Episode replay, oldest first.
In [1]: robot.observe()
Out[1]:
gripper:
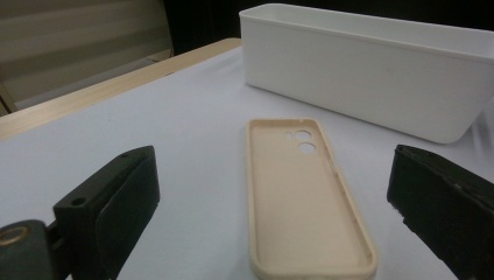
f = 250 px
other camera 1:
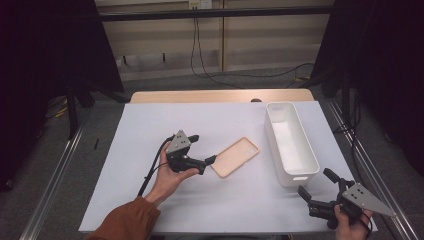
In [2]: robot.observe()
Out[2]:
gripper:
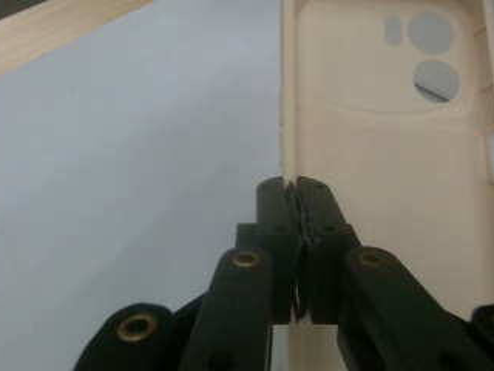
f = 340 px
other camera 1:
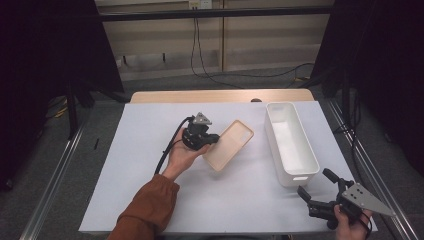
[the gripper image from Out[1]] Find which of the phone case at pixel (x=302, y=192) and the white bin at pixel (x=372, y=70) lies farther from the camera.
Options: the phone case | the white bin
the white bin
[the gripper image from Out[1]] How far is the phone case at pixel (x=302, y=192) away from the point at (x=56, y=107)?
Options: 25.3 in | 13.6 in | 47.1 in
13.6 in
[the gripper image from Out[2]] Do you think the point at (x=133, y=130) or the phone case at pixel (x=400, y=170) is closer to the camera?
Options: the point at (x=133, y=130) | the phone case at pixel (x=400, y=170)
the phone case at pixel (x=400, y=170)
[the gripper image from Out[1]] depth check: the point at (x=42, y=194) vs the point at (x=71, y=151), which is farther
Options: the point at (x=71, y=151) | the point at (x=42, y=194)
the point at (x=71, y=151)
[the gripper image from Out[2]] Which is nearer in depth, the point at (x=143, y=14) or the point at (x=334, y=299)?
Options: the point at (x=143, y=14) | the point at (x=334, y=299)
the point at (x=334, y=299)
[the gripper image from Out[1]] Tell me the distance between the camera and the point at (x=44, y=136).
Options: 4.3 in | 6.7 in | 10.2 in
10.2 in
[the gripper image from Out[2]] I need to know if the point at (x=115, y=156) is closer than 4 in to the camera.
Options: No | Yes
No
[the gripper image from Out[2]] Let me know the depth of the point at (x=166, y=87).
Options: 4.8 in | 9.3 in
9.3 in
